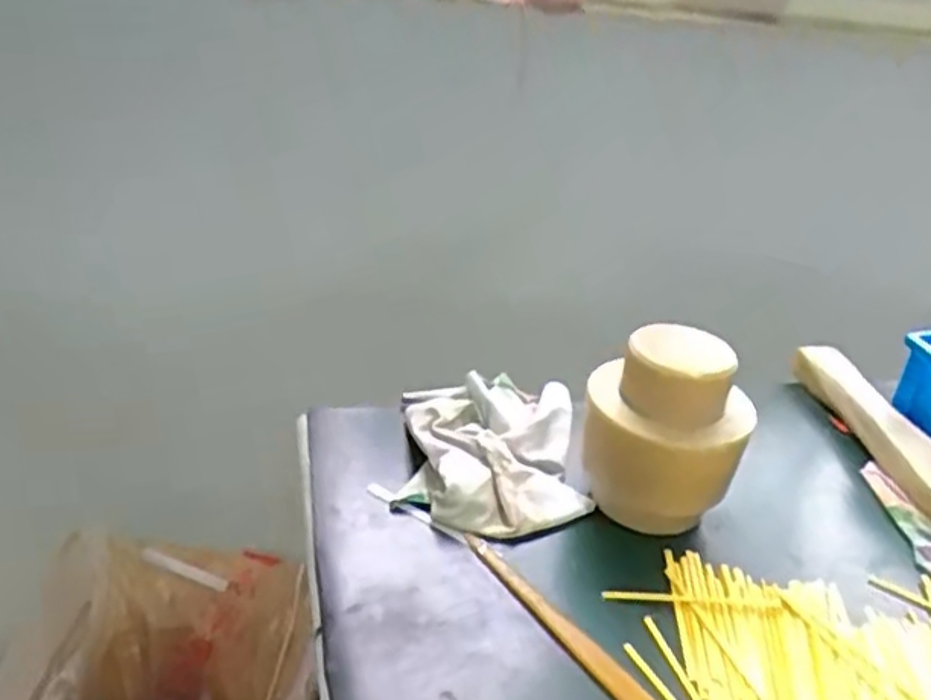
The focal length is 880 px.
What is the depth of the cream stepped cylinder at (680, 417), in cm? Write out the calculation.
Endpoints: (669, 323), (669, 535)
Real size ~ 14.4 cm
Size in the image = 535 - 323 = 212 px
Depth = focal length * real size / size in the image = 880 * 14.4 / 212 = 59.8 cm
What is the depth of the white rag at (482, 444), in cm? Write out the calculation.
Endpoints: (394, 502), (594, 502)
Real size ~ 15.0 cm
Size in the image = 594 - 394 = 200 px
Depth = focal length * real size / size in the image = 880 * 15.0 / 200 = 66.0 cm
